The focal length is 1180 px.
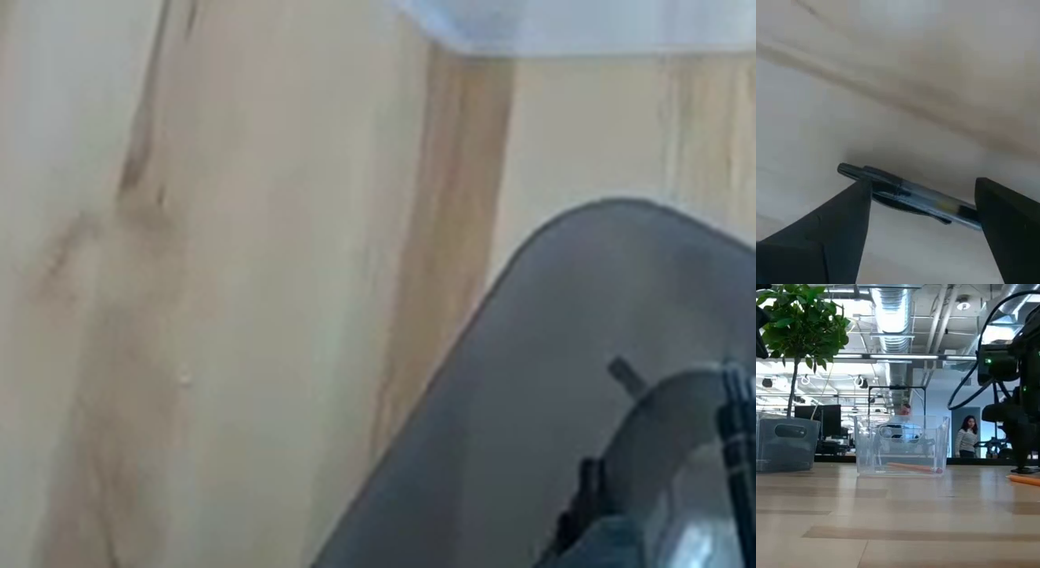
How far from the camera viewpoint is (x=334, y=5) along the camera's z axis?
39.0 cm

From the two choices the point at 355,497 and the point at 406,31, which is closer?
the point at 355,497

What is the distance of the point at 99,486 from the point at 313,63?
5.70 inches

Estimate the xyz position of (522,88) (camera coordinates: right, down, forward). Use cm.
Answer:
(4.4, -5.7, 34.9)

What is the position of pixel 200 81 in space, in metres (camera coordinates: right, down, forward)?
(-0.055, -0.065, 0.403)

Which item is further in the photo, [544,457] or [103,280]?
[103,280]

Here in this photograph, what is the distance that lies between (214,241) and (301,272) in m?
0.034

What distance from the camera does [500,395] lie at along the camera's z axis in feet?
0.929

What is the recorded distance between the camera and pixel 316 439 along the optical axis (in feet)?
1.107

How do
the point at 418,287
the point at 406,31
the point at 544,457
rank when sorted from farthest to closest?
the point at 406,31
the point at 418,287
the point at 544,457

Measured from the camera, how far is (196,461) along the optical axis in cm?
35.2

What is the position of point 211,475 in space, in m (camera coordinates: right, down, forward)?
(-0.046, 0.055, 0.348)

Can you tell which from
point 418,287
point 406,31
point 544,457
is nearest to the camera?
point 544,457

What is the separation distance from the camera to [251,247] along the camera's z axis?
1.216ft

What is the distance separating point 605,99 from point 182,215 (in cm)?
13.8

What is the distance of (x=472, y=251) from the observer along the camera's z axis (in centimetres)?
33.7

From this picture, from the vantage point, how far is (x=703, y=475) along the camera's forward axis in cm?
28.1

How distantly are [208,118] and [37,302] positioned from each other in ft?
0.260

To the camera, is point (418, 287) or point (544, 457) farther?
point (418, 287)

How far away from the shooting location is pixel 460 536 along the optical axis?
307 millimetres

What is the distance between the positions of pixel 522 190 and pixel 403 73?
5.9cm

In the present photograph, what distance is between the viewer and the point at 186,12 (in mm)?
417

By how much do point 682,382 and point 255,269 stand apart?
0.138m
